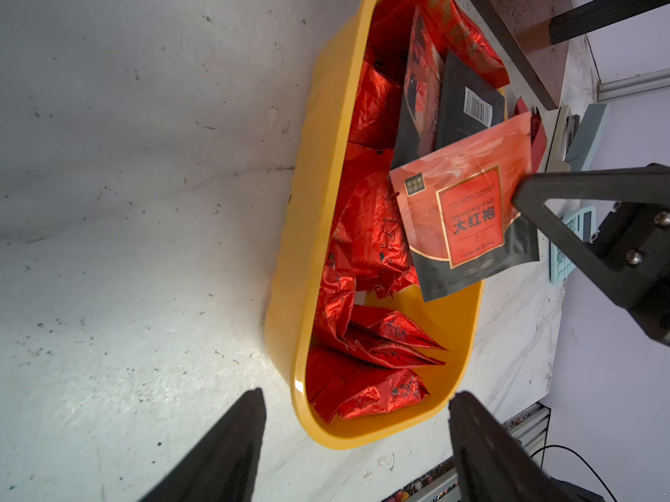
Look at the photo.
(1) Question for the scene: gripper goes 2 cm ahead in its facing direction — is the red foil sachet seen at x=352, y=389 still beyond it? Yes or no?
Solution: yes
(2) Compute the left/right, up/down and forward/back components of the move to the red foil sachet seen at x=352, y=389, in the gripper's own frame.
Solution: left: 0.5 cm, down: 4.8 cm, forward: 4.4 cm
